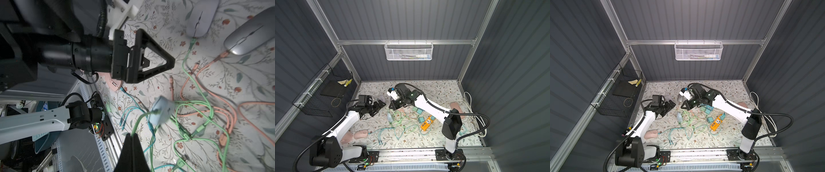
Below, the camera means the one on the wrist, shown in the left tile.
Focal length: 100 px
Checking: how far is pixel <106, 140> from my camera right now?
0.407 m
From where this photo was taken, how far away is pixel <68, 163>?
0.530 m
i need the depth for pixel <29, 131>
0.254 m
Would you say pixel <150, 26> lies more than 0.5 m from where the camera is? Write 1 for yes and 0 for no.
0
Is it more than 0.6 m from the camera to pixel <169, 81>? Write 1 for yes and 0 for no.
0
closest to cam between pixel <148, 129> and pixel <92, 110>?
Pixel <148, 129>
Find the distance between pixel <150, 26> and pixel <169, 81>.
0.223 m
